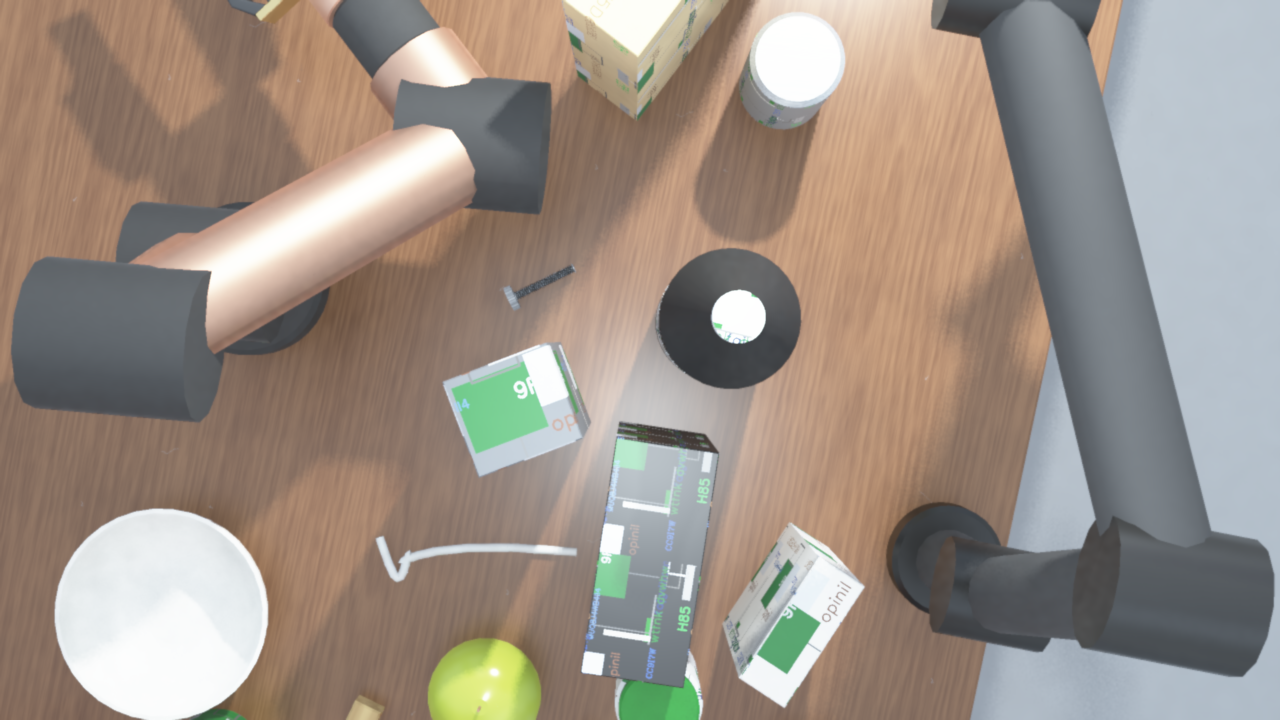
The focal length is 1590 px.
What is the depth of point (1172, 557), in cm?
70.0
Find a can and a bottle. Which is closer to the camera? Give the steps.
Can: at (791, 70), depth ≈ 109.5 cm
Bottle: at (729, 318), depth ≈ 90.8 cm
Depths: 90.8 < 109.5
Closer to the camera: bottle
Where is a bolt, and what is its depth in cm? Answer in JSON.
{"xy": [535, 286], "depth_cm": 120.7}
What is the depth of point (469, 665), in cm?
115.4
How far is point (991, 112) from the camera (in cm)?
121.8
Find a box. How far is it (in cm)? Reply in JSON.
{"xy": [789, 613], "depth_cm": 102.4}
